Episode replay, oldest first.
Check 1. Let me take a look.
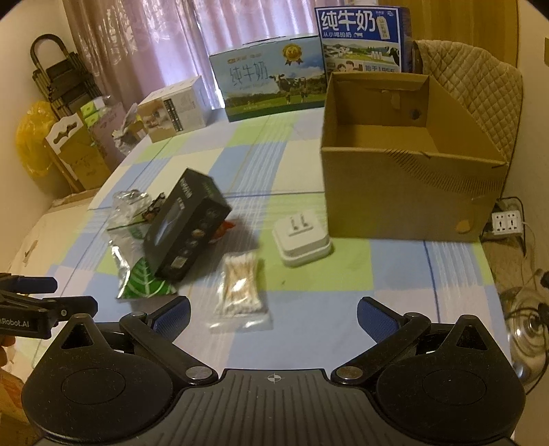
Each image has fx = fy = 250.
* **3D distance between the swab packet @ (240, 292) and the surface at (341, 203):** 0.16 m
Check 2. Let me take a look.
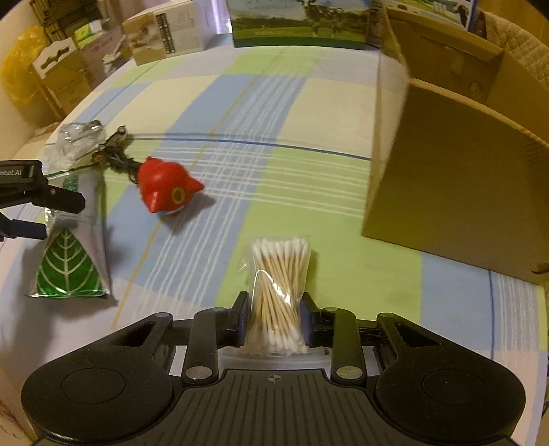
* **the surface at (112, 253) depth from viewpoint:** 0.21 m
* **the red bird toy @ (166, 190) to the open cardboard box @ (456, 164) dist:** 0.20 m
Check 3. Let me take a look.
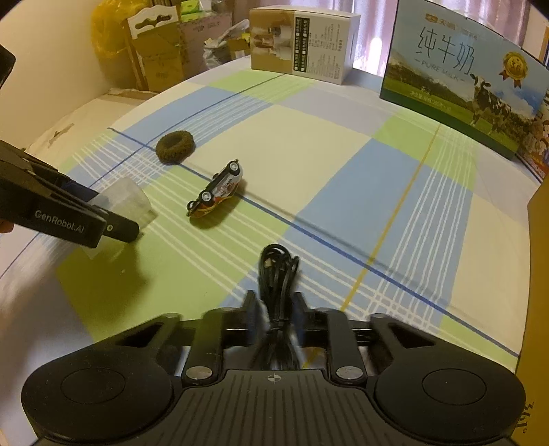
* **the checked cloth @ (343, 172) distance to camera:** 0.25 m
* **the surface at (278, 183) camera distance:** 0.24 m
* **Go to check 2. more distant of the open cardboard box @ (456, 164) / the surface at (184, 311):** The surface at (184, 311)
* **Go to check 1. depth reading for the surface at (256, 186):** 0.43 m
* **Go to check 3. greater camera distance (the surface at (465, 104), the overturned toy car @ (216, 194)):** The surface at (465, 104)
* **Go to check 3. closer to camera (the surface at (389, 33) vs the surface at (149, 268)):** The surface at (149, 268)
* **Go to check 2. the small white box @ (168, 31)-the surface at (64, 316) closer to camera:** The surface at (64, 316)
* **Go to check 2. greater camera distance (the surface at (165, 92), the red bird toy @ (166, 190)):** The surface at (165, 92)
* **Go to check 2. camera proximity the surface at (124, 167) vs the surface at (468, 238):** The surface at (468, 238)
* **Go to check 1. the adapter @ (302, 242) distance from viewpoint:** 0.30 m
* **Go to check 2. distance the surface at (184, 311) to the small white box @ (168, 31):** 0.58 m
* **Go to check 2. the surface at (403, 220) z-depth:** 0.16 m
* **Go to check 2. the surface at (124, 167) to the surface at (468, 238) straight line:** 0.34 m
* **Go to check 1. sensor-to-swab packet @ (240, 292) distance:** 0.29 m
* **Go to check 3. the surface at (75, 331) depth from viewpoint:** 0.15 m
